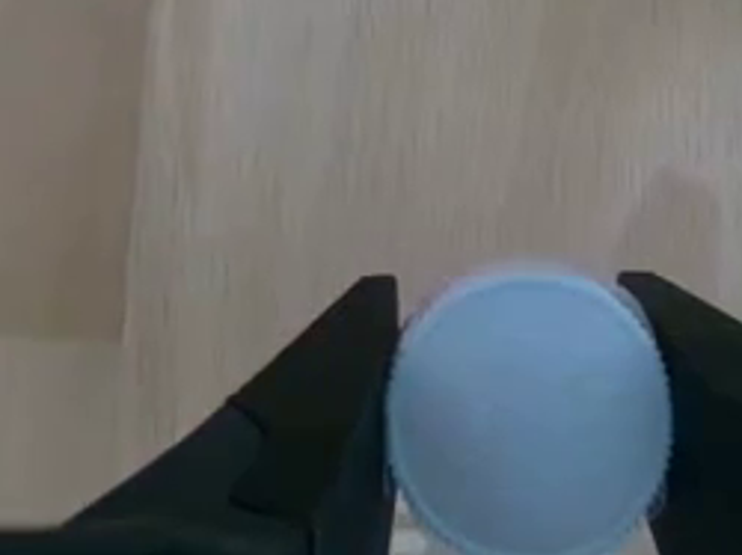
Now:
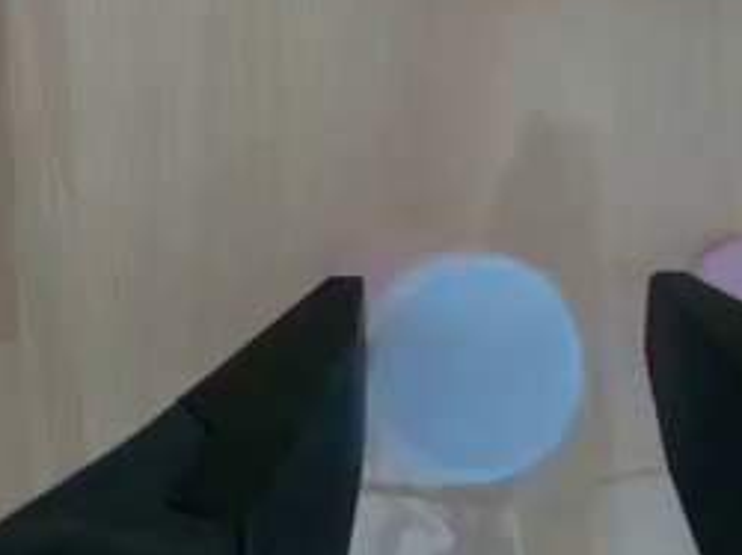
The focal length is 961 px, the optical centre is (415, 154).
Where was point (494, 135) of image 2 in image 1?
[621, 187]
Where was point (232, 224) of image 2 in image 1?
[352, 247]
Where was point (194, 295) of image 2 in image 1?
[304, 316]
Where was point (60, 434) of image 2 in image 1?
[152, 445]
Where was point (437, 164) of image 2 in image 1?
[563, 210]
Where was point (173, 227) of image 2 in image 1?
[291, 243]
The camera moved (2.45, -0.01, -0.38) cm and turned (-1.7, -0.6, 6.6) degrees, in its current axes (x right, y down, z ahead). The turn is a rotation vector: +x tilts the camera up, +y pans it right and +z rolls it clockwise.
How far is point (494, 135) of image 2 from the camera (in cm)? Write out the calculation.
Match in image 1: (621, 187)
Lens distortion: small
With the camera's turn undone = (621, 187) rotated by (1.7, 0.6, -6.6) degrees = (632, 134)
Disparity in x = 632 − 494 = 138 px
Pixels from centre = 632 − 415 = 217 px
Depth = (focal length × move right − pixels from centre × move ahead) / disparity = (961 × 2.45 − 217 × (-0.38)) / 138 = (2354.45 − (-82.46)) / 138 = 2436.91 / 138 = 17.7 cm
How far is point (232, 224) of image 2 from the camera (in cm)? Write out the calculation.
Match in image 1: (352, 247)
Lens distortion: small
With the camera's turn undone = (352, 247) rotated by (1.7, 0.6, -6.6) degrees = (372, 224)
Disparity in x = 372 − 232 = 140 px
Pixels from centre = 372 − 415 = -43 px
Depth = (focal length × move right − pixels from centre × move ahead) / disparity = (961 × 2.45 − (-43) × (-0.38)) / 140 = (2354.45 − 16.34) / 140 = 2338.11 / 140 = 16.7 cm
